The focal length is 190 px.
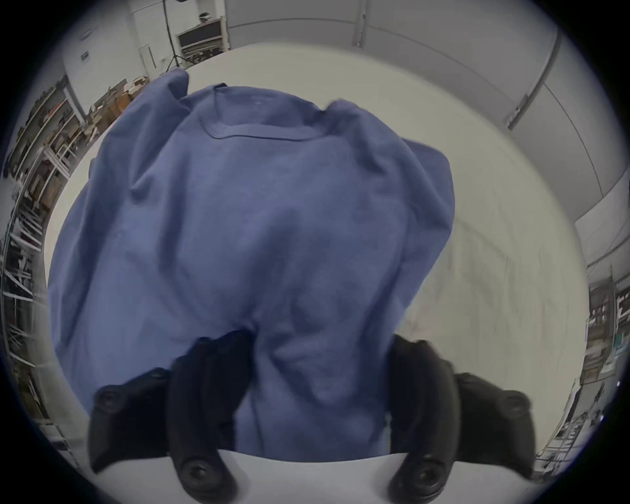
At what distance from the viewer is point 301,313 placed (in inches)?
5.18

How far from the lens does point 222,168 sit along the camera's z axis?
0.504 feet

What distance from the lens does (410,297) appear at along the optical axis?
13.1 centimetres

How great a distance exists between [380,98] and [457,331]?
0.269m

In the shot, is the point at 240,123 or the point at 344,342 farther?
the point at 240,123

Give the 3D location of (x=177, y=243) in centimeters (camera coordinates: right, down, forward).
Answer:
(-12.9, -0.9, 14.5)

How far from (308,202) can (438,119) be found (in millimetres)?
241

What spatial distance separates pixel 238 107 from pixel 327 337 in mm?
260

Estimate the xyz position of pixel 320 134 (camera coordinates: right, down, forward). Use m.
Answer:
(0.006, -0.123, 0.169)

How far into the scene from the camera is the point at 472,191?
0.447ft

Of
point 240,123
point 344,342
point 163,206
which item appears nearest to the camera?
point 344,342

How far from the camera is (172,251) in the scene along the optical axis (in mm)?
144

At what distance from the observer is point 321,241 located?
0.142m

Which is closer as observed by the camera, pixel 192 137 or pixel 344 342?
pixel 344 342

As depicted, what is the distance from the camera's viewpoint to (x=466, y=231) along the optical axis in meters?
0.118

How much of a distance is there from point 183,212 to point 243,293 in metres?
0.101

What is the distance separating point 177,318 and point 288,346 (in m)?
0.108

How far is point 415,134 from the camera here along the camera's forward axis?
0.154 m

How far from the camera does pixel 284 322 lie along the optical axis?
0.438 feet

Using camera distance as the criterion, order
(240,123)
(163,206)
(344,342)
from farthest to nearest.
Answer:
(240,123), (163,206), (344,342)

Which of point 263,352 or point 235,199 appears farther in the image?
point 235,199

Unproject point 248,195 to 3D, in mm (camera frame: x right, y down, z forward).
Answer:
(-57, -49, 149)

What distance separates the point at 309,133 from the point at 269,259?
137 mm
